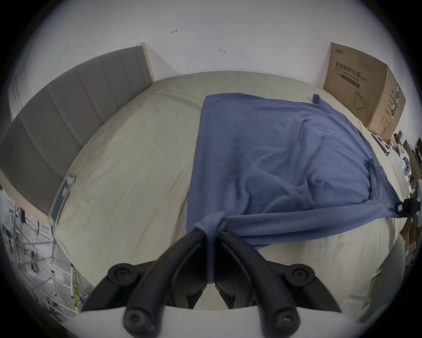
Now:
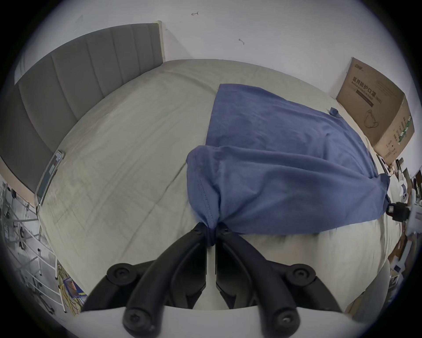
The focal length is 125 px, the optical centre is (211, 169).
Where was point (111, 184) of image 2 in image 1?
[122, 200]
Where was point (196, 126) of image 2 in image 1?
[187, 143]
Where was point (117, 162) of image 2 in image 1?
[125, 182]
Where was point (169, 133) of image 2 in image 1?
[166, 152]
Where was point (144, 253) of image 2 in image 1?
[154, 250]
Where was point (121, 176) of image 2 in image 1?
[130, 192]
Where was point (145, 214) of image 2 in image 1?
[153, 219]
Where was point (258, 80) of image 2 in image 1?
[242, 87]
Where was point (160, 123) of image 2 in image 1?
[157, 144]
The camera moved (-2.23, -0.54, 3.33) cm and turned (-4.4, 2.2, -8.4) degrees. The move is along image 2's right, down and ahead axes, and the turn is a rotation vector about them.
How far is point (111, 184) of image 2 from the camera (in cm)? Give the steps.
In image 1: (122, 200)
Lens distortion: too large to triangulate
Depth by eye ≈ 14.2 cm
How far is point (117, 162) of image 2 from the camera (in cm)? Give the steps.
In image 1: (125, 182)
Lens distortion: too large to triangulate
Depth by eye ≈ 16.3 cm
